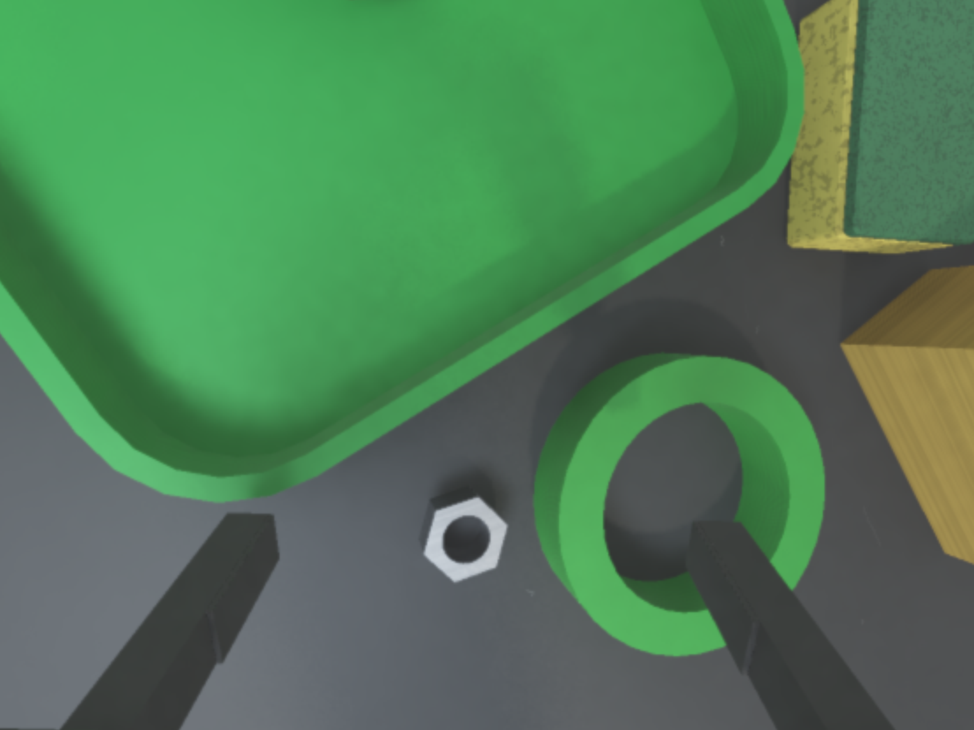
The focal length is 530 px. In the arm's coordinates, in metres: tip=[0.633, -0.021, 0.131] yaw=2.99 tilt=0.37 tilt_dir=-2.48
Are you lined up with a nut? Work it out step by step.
Nut: at (470, 553)
Spot straight below the gripper: (445, 483)
Error right in the picture ≈ 0.008 m
Error up in the picture ≈ -0.023 m
Picture right, in the arm's axes = (cos(yaw), sin(yaw)) = (cos(2.99), sin(2.99)) = (-0.989, 0.151)
Picture up, in the arm's axes = (-sin(yaw), cos(yaw)) = (-0.151, -0.989)
Move = error right × picture right + error up × picture up = 0.008 × (-0.989, 0.151) + (-0.023) × (-0.151, -0.989) = (-0.004, 0.024) m
Target = tip + move = (0.633, -0.021) + (-0.004, 0.024) = (0.629, 0.003) m
Distance to move = √((-0.004)² + 0.024²) = 0.024 m
Lined up (within 0.02 m)? 0.024 ≥ 0.02, so no
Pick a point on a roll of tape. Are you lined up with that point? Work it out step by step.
Roll of tape: at (595, 449)
Spot straight below the gripper: (445, 483)
Error right in the picture ≈ 0.046 m
Error up in the picture ≈ 0.016 m
Picture right, in the arm's axes = (cos(yaw), sin(yaw)) = (cos(2.99), sin(2.99)) = (-0.989, 0.151)
Picture up, in the arm's axes = (-sin(yaw), cos(yaw)) = (-0.151, -0.989)
Move = error right × picture right + error up × picture up = 0.046 × (-0.989, 0.151) + 0.016 × (-0.151, -0.989) = (-0.048, -0.009) m
Target = tip + move = (0.633, -0.021) + (-0.048, -0.009) = (0.585, -0.030) m
Distance to move = √((-0.048)² + (-0.009)²) = 0.049 m
Lined up (within 0.02 m)? 0.049 ≥ 0.02, so no
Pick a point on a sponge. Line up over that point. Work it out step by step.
Sponge: at (892, 118)
Spot straight below the gripper: (445, 483)
Error right in the picture ≈ 0.152 m
Error up in the picture ≈ 0.130 m
Picture right, in the arm's axes = (cos(yaw), sin(yaw)) = (cos(2.99), sin(2.99)) = (-0.989, 0.151)
Picture up, in the arm's axes = (-sin(yaw), cos(yaw)) = (-0.151, -0.989)
Move = error right × picture right + error up × picture up = 0.152 × (-0.989, 0.151) + 0.130 × (-0.151, -0.989) = (-0.170, -0.106) m
Target = tip + move = (0.633, -0.021) + (-0.170, -0.106) = (0.463, -0.127) m
Distance to move = √((-0.170)² + (-0.106)²) = 0.200 m
Already lined up (within 0.02 m)? 0.200 ≥ 0.02, so no
